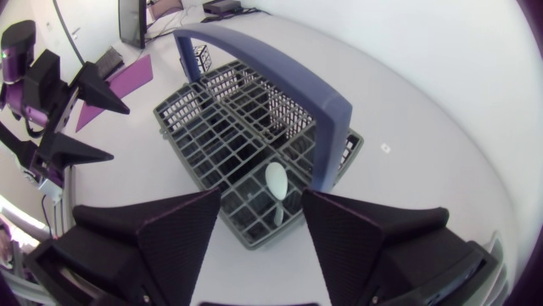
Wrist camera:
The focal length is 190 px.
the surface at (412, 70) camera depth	37.9 centimeters
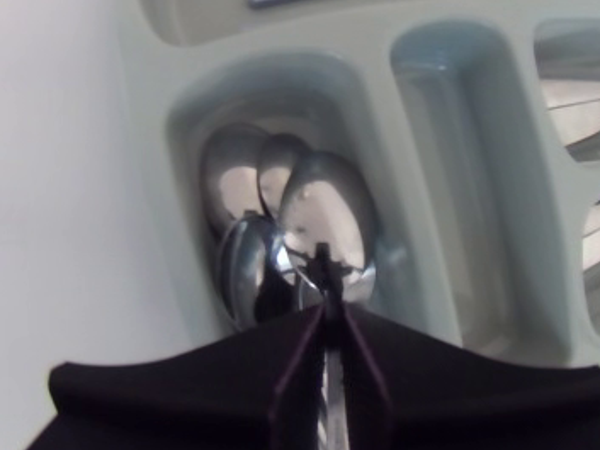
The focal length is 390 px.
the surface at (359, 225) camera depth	10.5 centimeters
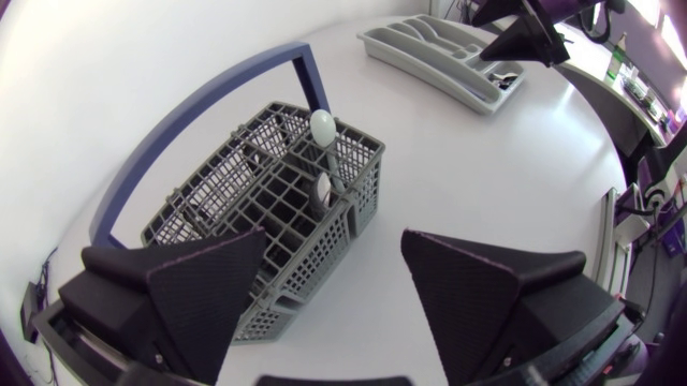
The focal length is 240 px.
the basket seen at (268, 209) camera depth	18.5 centimeters
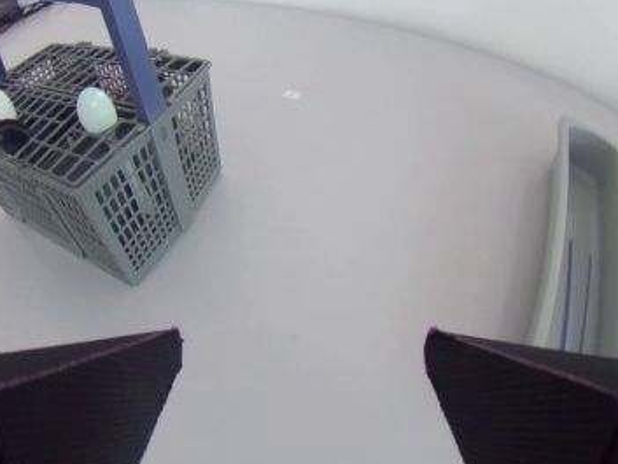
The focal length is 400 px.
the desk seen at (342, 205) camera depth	35.0 centimeters
